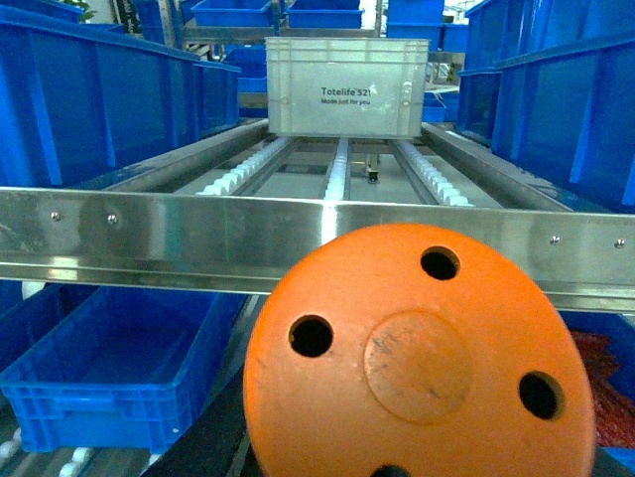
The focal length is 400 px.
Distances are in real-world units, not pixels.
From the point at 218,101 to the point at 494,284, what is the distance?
3.540 ft

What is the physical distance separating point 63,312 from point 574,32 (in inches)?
51.83

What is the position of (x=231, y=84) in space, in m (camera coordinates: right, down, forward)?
(-0.264, -0.464, 1.131)

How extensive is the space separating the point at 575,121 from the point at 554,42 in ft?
1.151

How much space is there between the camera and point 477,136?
3.186 ft

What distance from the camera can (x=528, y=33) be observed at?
2.430 feet

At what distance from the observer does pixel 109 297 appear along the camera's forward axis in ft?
3.313

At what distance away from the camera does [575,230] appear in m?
0.350

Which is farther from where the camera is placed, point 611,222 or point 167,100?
point 167,100

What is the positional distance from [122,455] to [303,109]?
0.820 meters

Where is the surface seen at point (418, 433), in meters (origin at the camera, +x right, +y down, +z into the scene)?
(0.015, 0.030, 0.063)

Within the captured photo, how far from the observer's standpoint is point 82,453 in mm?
728

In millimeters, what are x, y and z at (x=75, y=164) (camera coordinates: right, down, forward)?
(-271, -91, 432)

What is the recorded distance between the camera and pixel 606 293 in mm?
374

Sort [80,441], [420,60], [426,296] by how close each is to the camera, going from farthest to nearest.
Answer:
1. [420,60]
2. [80,441]
3. [426,296]

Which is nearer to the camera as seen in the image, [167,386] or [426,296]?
[426,296]

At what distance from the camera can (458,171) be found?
733 mm

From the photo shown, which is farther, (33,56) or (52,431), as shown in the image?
(52,431)

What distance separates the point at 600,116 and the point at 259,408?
50.5 centimetres

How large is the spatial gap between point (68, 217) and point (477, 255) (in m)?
0.393

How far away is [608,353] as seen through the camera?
930mm

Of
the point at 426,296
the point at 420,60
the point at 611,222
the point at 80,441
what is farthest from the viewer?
the point at 420,60

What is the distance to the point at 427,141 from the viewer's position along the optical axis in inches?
37.95
